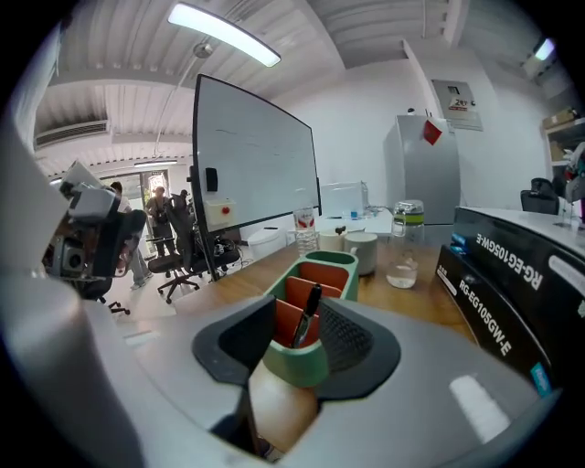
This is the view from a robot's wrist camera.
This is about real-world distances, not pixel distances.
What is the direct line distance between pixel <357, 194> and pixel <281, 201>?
About 54.8 cm.
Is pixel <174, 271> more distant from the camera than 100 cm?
Yes
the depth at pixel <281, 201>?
Approximately 101.6 cm.
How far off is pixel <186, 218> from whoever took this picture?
Roughly 121.2 cm.
